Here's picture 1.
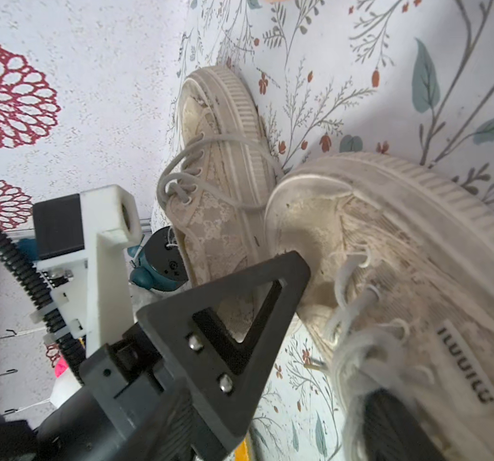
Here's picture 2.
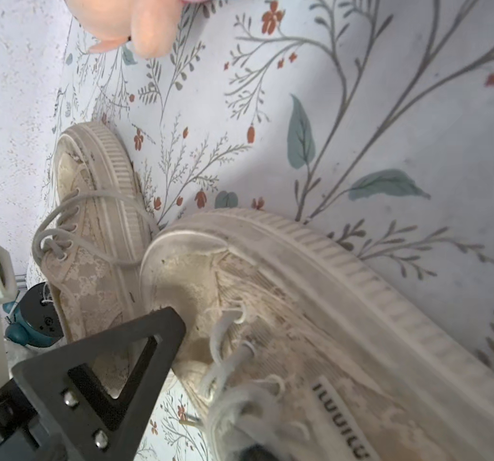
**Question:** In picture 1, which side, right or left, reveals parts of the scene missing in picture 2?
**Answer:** left

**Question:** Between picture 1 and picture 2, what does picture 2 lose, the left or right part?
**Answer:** left

